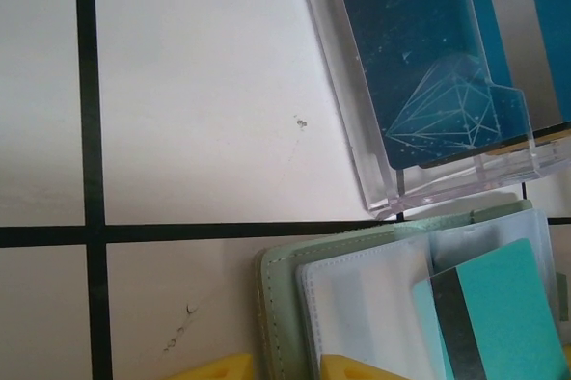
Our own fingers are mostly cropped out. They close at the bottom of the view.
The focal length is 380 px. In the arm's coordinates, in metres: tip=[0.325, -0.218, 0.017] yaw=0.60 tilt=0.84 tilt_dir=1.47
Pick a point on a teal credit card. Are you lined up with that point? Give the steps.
Teal credit card: pixel (501, 332)
Spot straight below the gripper: (275, 368)
Offset right in the image ~ 0.081 m
Offset up in the image ~ 0.005 m
Image right, in the arm's axes = (cos(yaw), sin(yaw)) = (cos(0.60), sin(0.60)) = (0.825, 0.565)
Image up, in the arm's axes = (-sin(yaw), cos(yaw)) = (-0.565, 0.825)
Move = offset right * image right + offset up * image up = 0.081 * (0.825, 0.565) + 0.005 * (-0.565, 0.825) = (0.064, 0.050) m
New position = tip + move = (0.325, -0.218) + (0.064, 0.050) = (0.389, -0.168) m
Length of the move = sqrt(0.064**2 + 0.050**2) = 0.081 m
Lined up (within 0.02 m)? 0.081 >= 0.02, so no
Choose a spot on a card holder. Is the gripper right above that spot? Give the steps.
Card holder: pixel (274, 317)
Spot straight below the gripper: (275, 368)
Offset right in the image ~ 0.000 m
Offset up in the image ~ 0.012 m
Image right, in the arm's axes = (cos(yaw), sin(yaw)) = (cos(0.60), sin(0.60)) = (0.825, 0.565)
Image up, in the arm's axes = (-sin(yaw), cos(yaw)) = (-0.565, 0.825)
Move = offset right * image right + offset up * image up = 0.000 * (0.825, 0.565) + 0.012 * (-0.565, 0.825) = (-0.007, 0.010) m
New position = tip + move = (0.325, -0.218) + (-0.007, 0.010) = (0.318, -0.208) m
Length of the move = sqrt((-0.007)**2 + 0.010**2) = 0.012 m
Lined up (within 0.02 m)? 0.012 < 0.02, so yes
